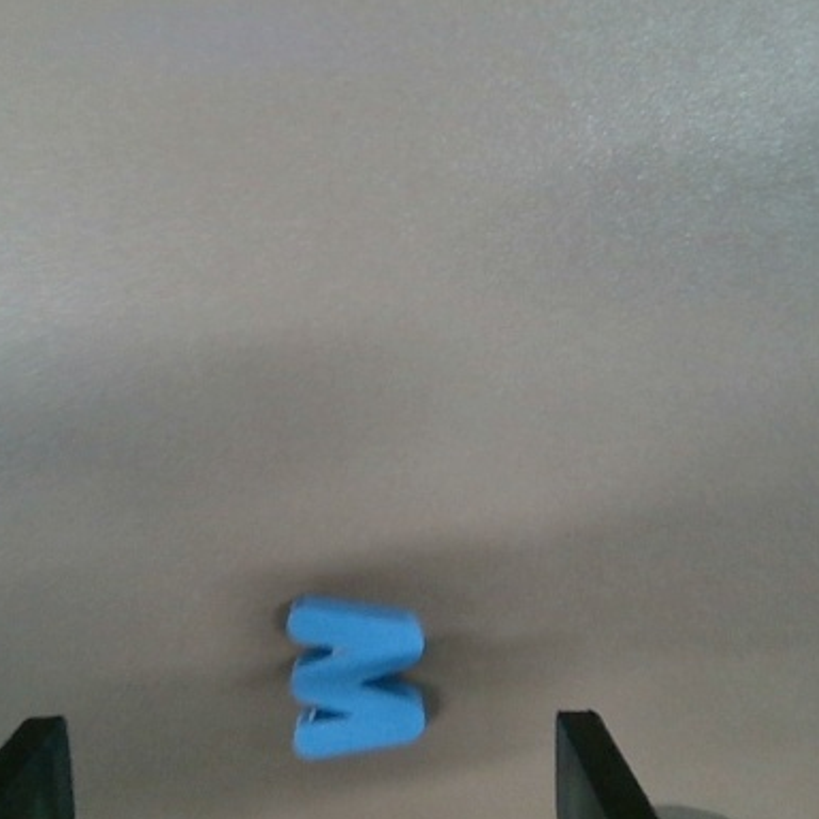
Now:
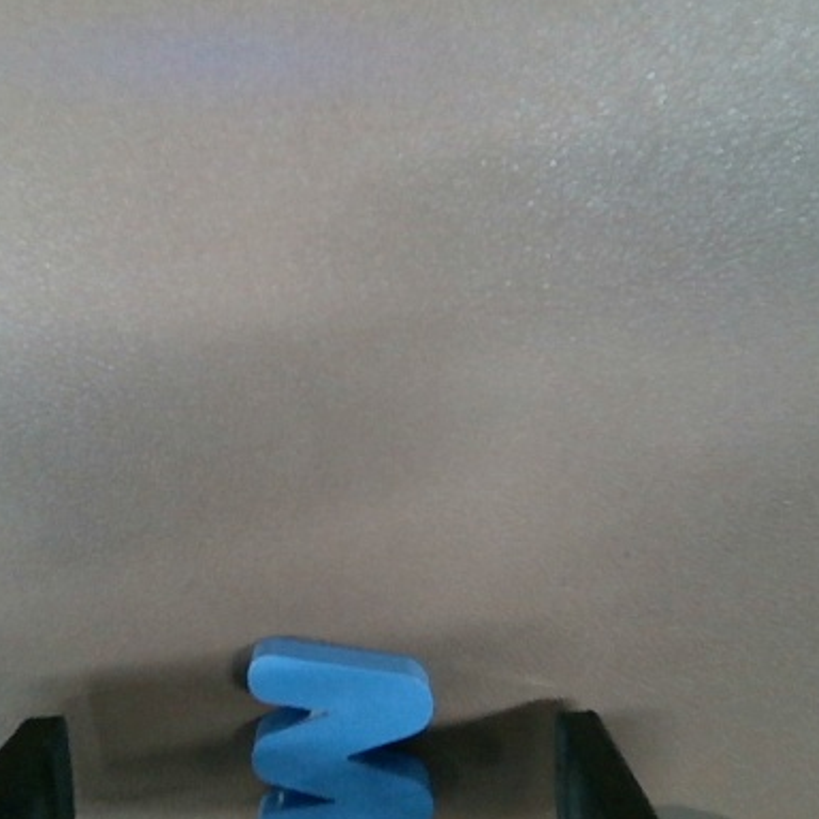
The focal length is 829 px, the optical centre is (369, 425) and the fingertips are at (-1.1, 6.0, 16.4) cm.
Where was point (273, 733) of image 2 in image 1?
[304, 666]
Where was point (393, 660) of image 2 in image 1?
[395, 612]
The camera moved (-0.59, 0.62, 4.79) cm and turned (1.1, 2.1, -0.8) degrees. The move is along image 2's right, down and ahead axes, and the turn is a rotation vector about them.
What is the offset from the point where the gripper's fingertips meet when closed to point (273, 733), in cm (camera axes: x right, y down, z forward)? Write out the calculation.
In image 1: (304, 666)
Lens distortion: small
Without the rotation = (304, 666) rotated by (-1.1, -2.1, 0.8) degrees = (269, 683)
Shift in y = 683 - 733 = -50 px
Pixels from centre = 683 - 425 = 258 px
Depth = (focal length × move down - pixels from centre × move ahead) / shift = (829 × 0.62 - 258 × 4.79) / (-50) = (513.98 - 1235.82) / (-50) = -721.84 / (-50) = 14.4 cm
Right of the camera = (x - centre x) × depth / focal length = (273 - 369) × 14.4 / 829 = -1.7 cm
Down from the camera = (y - centre y) × depth / focal length = (733 - 425) × 14.4 / 829 = 5.4 cm
Offset = (right, down, depth) - fingertips = (-1.7, 5.4, 14.4) - (-1.1, 6.0, 16.4) = (-0.6, -0.6, -2.0) cm
Between the fingers? yes
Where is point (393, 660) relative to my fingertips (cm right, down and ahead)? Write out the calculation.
In image 1: (395, 612)
Lens distortion: small
Without the rotation = (395, 612) rotated by (-1.1, -2.1, 0.8) degrees = (362, 629)
Shift in x = 362 - 393 = -31 px
Pixels from centre = 362 - 369 = -7 px
Depth = (focal length × move right - pixels from centre × move ahead) / shift = (829 × (-0.59) - (-7) × 4.79) / (-31) = (-489.11 - (-33.53)) / (-31) = -455.58 / (-31) = 14.7 cm
Right of the camera = (x - centre x) × depth / focal length = (393 - 369) × 14.7 / 829 = 0.4 cm
Down from the camera = (y - centre y) × depth / focal length = (660 - 425) × 14.7 / 829 = 4.2 cm
Offset = (right, down, depth) - fingertips = (0.4, 4.2, 14.7) - (-1.1, 6.0, 16.4) = (1.5, -1.8, -1.7) cm
Between the fingers? no
